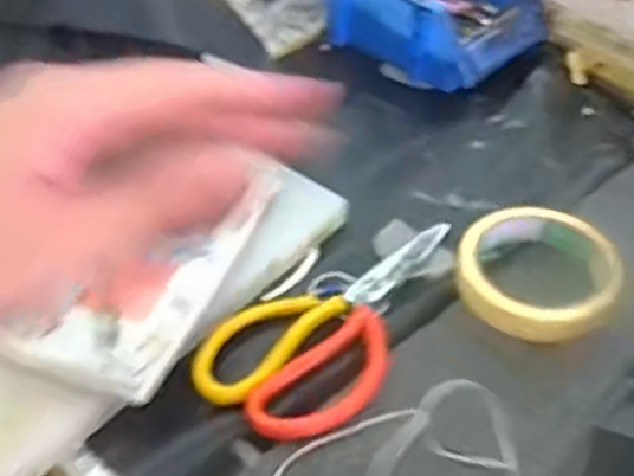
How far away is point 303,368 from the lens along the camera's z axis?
0.481 meters

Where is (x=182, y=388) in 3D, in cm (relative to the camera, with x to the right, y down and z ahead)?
(-7.9, 8.8, 48.7)

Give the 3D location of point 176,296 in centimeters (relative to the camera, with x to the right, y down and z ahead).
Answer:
(-8.4, 3.5, 50.0)

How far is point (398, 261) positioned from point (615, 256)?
0.137m

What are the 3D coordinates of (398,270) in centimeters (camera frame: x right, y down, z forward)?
(5.4, 2.2, 55.3)

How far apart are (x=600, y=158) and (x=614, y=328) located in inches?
7.84

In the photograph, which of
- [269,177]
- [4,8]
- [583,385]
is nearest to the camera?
[583,385]

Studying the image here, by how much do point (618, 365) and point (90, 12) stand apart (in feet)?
1.344

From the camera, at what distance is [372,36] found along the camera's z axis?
2.476 feet

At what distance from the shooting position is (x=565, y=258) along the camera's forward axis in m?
0.547

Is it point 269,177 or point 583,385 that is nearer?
point 583,385

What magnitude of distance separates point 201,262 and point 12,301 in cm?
31.7

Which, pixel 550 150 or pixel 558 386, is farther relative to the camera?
pixel 550 150

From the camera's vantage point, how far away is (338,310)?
524 millimetres

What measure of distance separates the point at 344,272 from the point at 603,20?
0.344 metres

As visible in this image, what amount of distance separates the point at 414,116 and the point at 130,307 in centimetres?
31.7

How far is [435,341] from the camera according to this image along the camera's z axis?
19.63 inches

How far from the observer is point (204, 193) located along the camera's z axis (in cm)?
21.1

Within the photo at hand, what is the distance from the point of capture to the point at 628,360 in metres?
0.464

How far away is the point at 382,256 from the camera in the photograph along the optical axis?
565 mm

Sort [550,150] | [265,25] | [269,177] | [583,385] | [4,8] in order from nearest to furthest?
[583,385], [4,8], [269,177], [550,150], [265,25]

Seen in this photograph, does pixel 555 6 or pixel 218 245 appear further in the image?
pixel 555 6

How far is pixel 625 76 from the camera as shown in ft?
2.339
